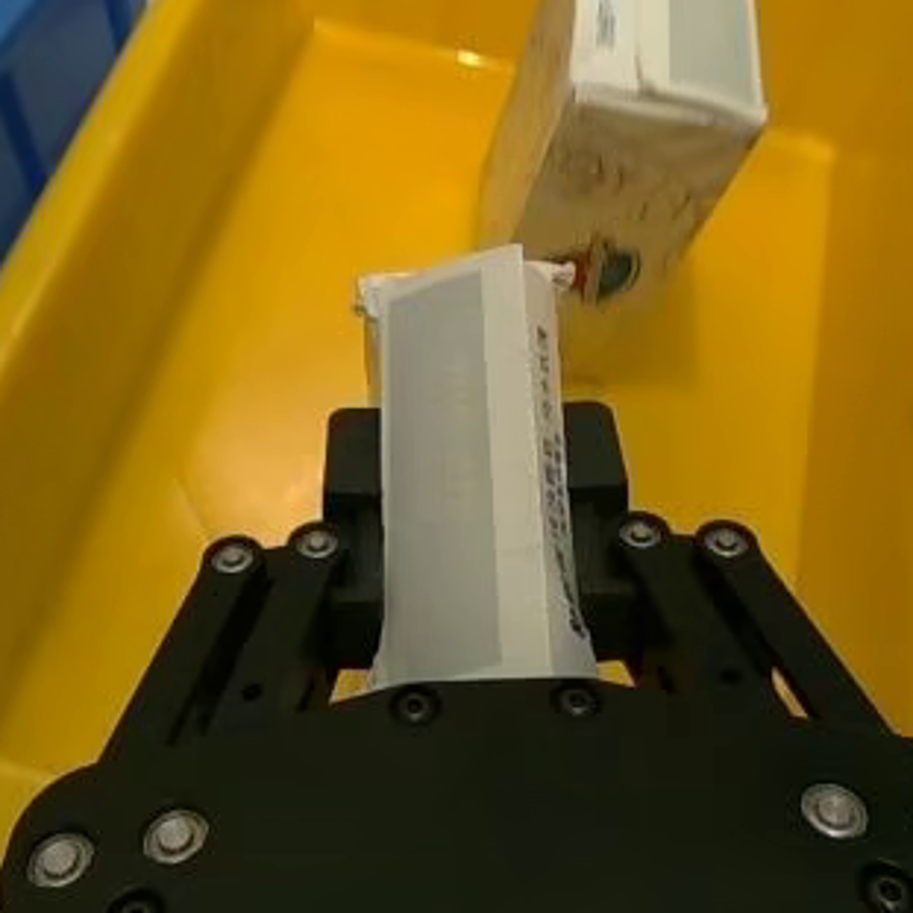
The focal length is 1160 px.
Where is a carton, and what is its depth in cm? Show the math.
Location: (456, 400)
Endpoints: (380, 470), (567, 460)
Apparent size = √((567 - 380)² + (470 - 460)²) = 187 px
Physical size ≈ 2.5 cm
Depth = focal length × physical size / apparent size = 1160 × 2.5 / 187 = 15.5 cm
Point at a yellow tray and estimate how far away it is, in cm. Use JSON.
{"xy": [22, 494], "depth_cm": 21.8}
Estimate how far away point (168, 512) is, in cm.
25.3
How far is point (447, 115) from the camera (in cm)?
31.6
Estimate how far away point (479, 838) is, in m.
0.10
